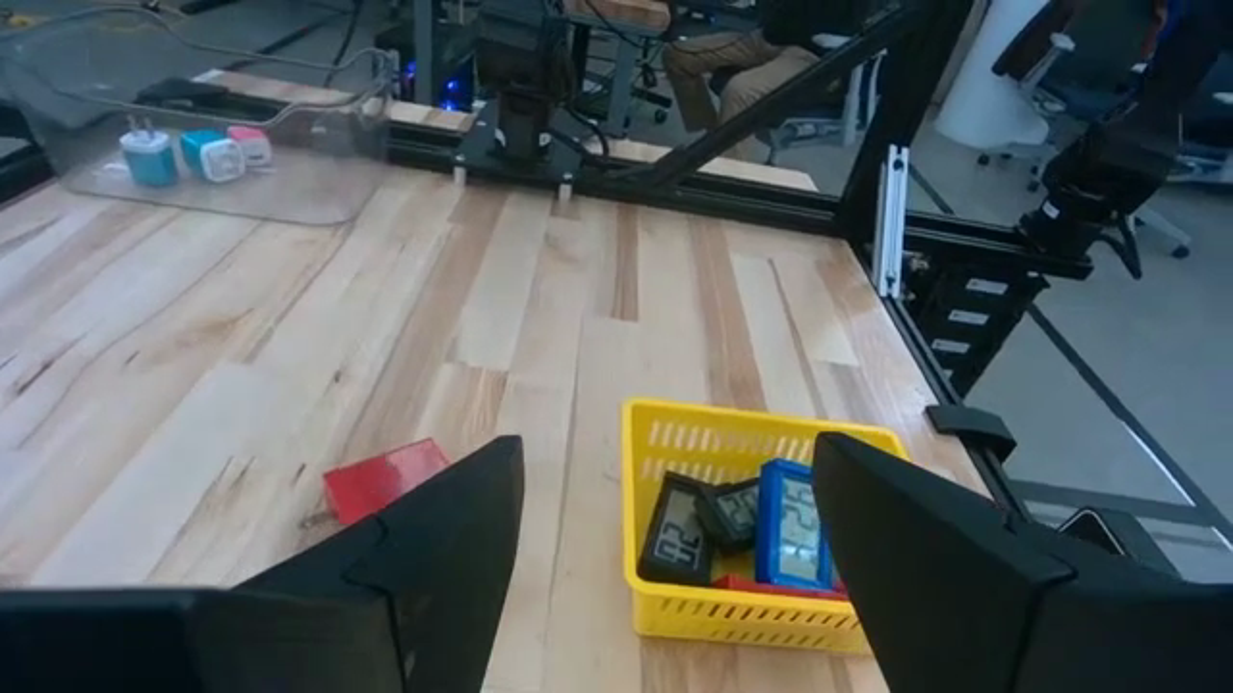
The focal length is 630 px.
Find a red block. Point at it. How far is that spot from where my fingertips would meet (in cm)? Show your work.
Where the fingertips would meet: at (678, 462), depth: about 11.0 cm
Red block: at (367, 484), depth: about 29.8 cm
Ahead = object depth - fingertip depth = 29.8 - 11.0 = 18.8 cm
Right of the fingertips: about -13.2 cm
Down from the fingertips: about 4.4 cm
Straight-line distance = sqrt(ahead^2 + right^2 + down^2) = sqrt(18.8^2 + (-13.2)^2 + 4.4^2) = 23.4 cm
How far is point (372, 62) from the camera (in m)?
0.580
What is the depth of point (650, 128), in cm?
326.9
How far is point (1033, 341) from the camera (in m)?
2.455
